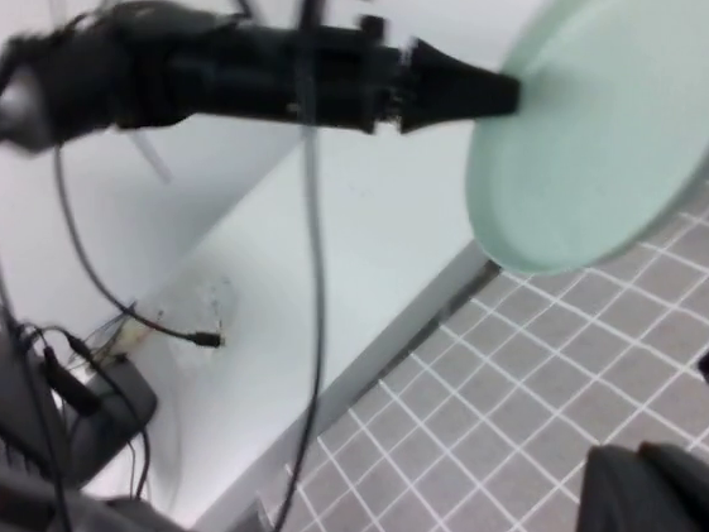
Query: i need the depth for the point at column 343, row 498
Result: approx. 64.9 centimetres
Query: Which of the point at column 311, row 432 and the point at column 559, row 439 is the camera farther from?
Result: the point at column 311, row 432
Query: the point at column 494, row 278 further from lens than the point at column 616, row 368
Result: yes
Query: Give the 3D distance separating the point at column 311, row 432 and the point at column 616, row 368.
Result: approx. 30.5 centimetres
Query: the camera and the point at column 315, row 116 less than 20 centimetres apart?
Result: no
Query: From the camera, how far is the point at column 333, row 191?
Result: approx. 109.8 centimetres
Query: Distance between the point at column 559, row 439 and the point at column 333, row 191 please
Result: approx. 61.8 centimetres
